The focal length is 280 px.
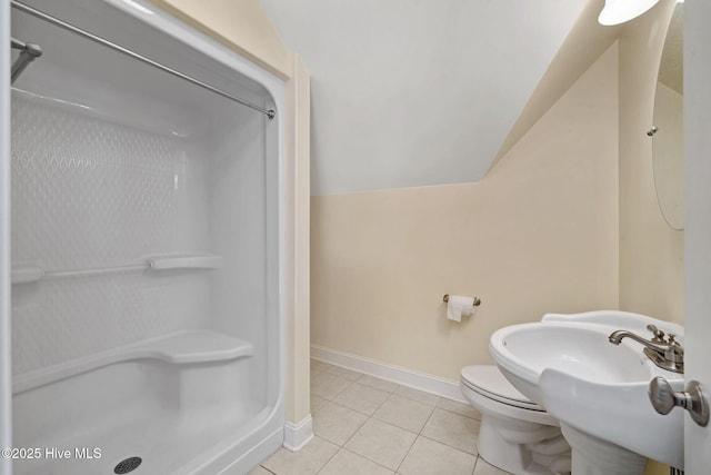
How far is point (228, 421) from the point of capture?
1.53 metres

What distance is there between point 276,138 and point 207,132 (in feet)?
2.78

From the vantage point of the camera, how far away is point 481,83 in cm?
135

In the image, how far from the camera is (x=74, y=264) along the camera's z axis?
58.2 inches

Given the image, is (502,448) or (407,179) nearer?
(502,448)

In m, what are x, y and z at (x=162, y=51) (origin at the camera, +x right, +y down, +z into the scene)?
(-0.83, -0.80, 1.20)

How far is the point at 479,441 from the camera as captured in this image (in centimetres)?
137

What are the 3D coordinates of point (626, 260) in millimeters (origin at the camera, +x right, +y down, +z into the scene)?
(1280, 110, 1311)

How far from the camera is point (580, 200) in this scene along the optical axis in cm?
146

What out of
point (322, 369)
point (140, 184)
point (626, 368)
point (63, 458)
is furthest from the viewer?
point (322, 369)

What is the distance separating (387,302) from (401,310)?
0.42ft

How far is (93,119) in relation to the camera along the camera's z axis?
154cm

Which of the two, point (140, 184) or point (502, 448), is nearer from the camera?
point (502, 448)

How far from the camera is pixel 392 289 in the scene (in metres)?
2.08

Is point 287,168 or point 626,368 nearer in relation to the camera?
point 626,368

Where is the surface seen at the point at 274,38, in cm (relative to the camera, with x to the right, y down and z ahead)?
(-38, -94, 131)

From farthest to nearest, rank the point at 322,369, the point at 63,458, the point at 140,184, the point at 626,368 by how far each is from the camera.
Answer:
the point at 322,369 > the point at 140,184 > the point at 63,458 > the point at 626,368

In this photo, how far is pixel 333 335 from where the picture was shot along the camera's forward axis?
93.5 inches

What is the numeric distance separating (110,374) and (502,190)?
248cm

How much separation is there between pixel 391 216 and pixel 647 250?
1.33m

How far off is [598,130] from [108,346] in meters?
2.89

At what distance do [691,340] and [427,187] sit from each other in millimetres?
1512

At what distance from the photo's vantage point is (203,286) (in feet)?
6.38
